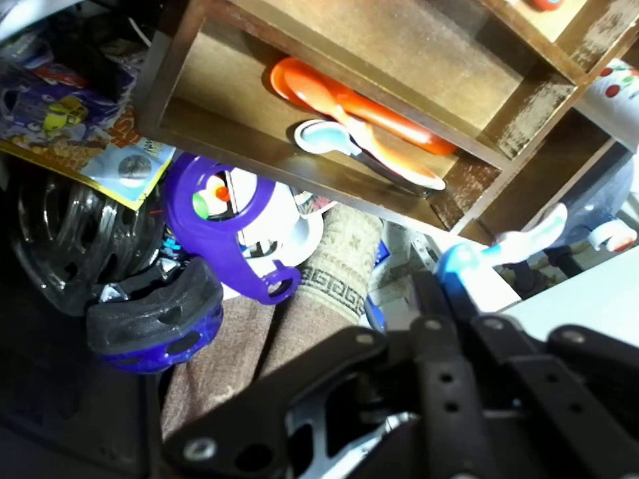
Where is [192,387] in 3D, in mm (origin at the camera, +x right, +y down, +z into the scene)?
(-239, 280, 936)

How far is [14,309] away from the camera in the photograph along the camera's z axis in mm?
709

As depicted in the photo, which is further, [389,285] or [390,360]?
[389,285]

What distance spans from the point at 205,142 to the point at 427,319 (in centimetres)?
18.1

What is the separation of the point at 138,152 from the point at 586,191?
559mm

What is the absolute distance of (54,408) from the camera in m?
0.69

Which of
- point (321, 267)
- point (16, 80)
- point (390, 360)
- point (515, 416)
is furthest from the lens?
point (321, 267)

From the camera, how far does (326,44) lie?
0.911 ft

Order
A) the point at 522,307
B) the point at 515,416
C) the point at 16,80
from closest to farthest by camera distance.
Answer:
the point at 515,416 < the point at 16,80 < the point at 522,307

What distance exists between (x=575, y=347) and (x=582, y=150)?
0.932 ft

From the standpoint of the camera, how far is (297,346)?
0.98m

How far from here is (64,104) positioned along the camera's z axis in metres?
0.68

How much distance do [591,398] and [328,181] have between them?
9.40 inches

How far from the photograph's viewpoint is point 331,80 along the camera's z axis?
28.0 centimetres

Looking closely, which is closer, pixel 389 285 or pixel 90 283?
pixel 90 283

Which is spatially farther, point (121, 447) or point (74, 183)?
point (121, 447)

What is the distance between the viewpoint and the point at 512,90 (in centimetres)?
34.4

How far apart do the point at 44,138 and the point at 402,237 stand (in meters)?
0.99

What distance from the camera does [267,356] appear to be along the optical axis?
0.99 meters

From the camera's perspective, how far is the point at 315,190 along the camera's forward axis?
307mm

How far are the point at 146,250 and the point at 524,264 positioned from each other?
872 mm

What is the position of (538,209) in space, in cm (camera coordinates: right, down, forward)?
(17.4, -2.4, 37.7)

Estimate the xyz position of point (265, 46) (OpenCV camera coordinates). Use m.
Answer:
(-0.029, -0.108, 0.275)
